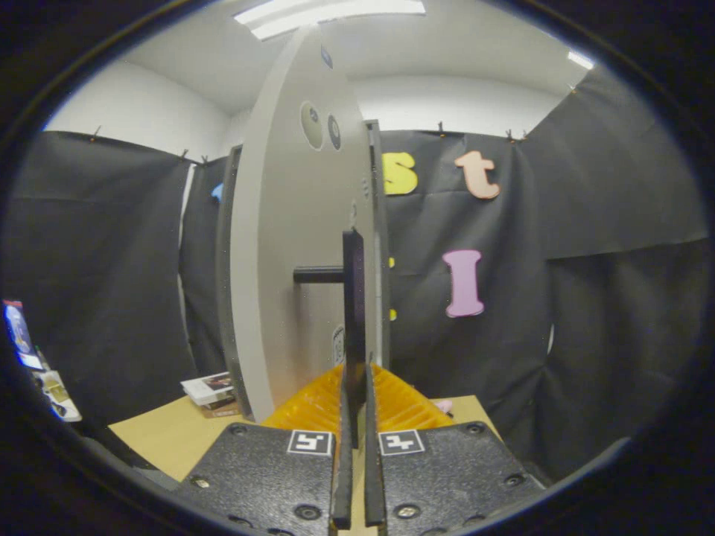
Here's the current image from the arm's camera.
Is the point at (403,97) or the point at (200,329) the nearer one?
Answer:
The point at (200,329).
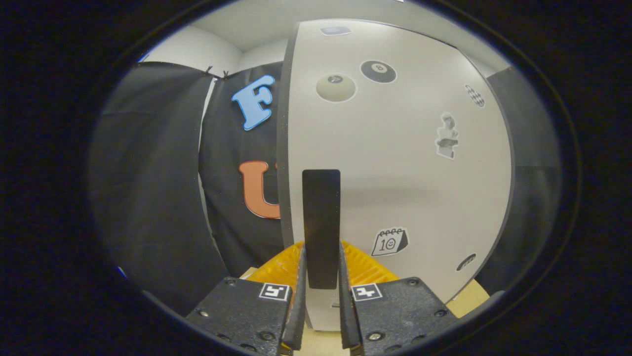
Is the dark handle at (321,227) or the point at (335,146) the nearer one?
Answer:
The dark handle at (321,227).
